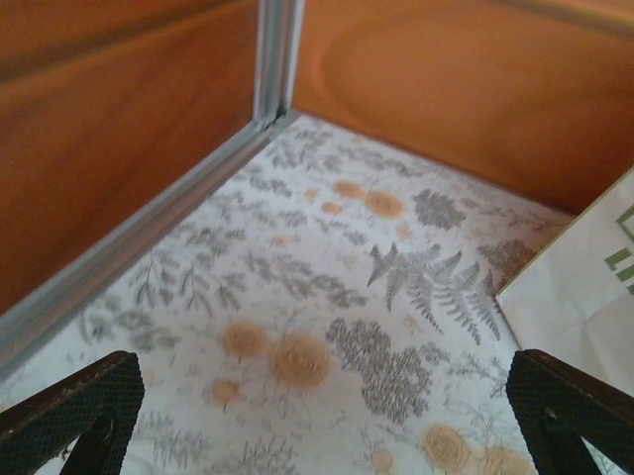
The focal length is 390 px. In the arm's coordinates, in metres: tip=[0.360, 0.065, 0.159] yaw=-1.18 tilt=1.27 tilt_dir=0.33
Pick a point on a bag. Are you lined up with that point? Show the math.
Bag: pixel (567, 306)
Going straight down, the gripper lands: below the picture
Offset right in the picture ≈ 0.186 m
Offset up in the picture ≈ 0.110 m
Picture right, in the arm's axes = (cos(yaw), sin(yaw)) = (cos(-1.18), sin(-1.18)) = (0.381, -0.925)
Picture up, in the arm's axes = (-sin(yaw), cos(yaw)) = (0.925, 0.381)
Move = offset right × picture right + offset up × picture up = 0.186 × (0.381, -0.925) + 0.110 × (0.925, 0.381) = (0.173, -0.130) m
New position = tip + move = (0.360, 0.065) + (0.173, -0.130) = (0.533, -0.065) m
Length of the move = √(0.173² + (-0.130)²) = 0.216 m
Lined up (within 0.02 m)? 0.216 ≥ 0.02, so no
